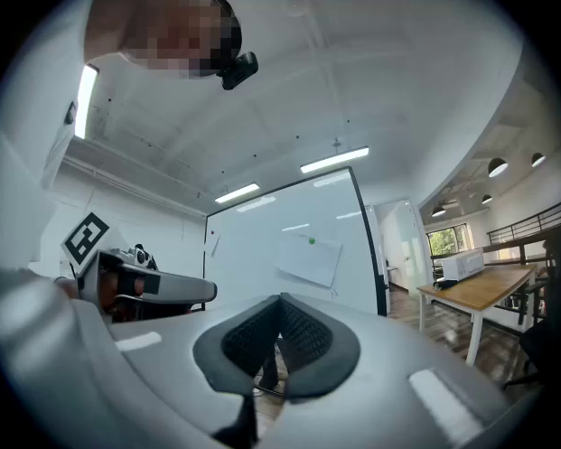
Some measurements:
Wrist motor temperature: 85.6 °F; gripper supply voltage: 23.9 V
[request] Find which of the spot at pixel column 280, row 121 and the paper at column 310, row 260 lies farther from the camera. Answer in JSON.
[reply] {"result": "spot at pixel column 280, row 121"}
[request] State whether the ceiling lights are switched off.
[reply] No, they are on.
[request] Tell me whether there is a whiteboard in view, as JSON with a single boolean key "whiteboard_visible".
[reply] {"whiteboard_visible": true}
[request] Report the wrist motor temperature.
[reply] The wrist motor temperature is 85.6 °F.
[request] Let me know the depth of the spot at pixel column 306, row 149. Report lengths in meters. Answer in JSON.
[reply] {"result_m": 2.88}
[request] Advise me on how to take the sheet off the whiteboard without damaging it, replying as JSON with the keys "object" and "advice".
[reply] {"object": "sheet on the whiteboard", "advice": "Support the sheet with a light grip, free whatever holds it at the top first, then lift it away slowly so it doesn't tear or crease."}
